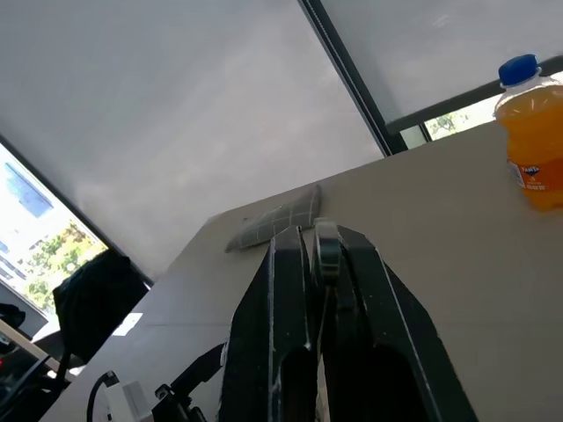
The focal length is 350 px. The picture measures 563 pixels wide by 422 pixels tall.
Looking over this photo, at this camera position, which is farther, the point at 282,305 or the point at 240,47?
the point at 240,47

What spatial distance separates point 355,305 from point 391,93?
0.793m

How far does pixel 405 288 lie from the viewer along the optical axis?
0.069 metres

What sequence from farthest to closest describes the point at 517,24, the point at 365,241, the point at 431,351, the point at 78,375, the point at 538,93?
the point at 78,375 → the point at 517,24 → the point at 538,93 → the point at 365,241 → the point at 431,351

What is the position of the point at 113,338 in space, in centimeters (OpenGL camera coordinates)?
(-37.5, -29.4, -78.7)

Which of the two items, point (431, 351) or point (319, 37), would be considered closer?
point (431, 351)

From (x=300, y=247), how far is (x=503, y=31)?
0.722 metres

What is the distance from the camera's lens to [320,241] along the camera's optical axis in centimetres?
7.4

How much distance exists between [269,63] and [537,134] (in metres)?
0.677

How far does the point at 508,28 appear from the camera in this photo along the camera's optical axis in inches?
23.19

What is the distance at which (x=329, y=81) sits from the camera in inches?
32.97

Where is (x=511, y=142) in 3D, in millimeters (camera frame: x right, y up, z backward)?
(236, 68, -345)

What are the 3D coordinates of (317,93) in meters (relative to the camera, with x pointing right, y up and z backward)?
(0.100, 0.293, -0.869)

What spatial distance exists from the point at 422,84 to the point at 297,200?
14.22 inches

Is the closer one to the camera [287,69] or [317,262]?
[317,262]

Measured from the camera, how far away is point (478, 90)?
662 mm

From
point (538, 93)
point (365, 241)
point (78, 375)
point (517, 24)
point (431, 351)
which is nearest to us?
point (431, 351)

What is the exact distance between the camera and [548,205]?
1.166 ft

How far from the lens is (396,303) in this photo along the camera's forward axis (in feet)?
0.214

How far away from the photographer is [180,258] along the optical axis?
3.066 ft

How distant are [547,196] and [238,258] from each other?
1.712 ft

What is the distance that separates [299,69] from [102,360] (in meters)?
0.800

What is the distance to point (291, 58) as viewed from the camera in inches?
32.99
